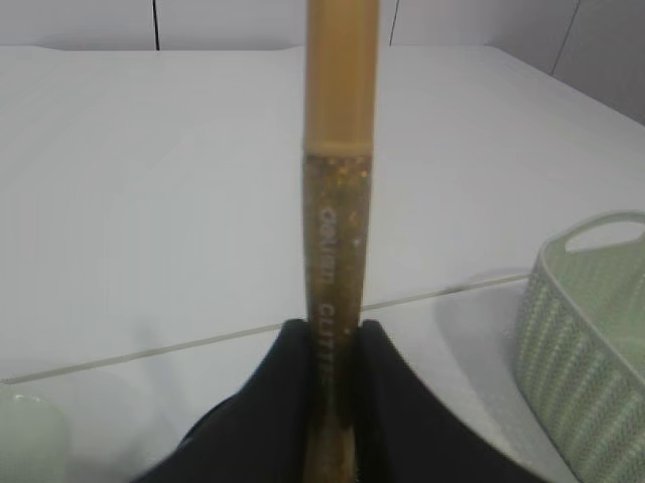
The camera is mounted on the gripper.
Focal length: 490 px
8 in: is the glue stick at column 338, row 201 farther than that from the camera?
No.
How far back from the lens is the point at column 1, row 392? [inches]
8.5 in.
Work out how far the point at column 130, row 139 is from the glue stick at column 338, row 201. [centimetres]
48.0 cm.
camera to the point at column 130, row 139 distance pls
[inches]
20.6 in.
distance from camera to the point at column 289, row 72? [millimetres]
731 mm.
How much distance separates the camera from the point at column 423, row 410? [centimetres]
8.0 cm.
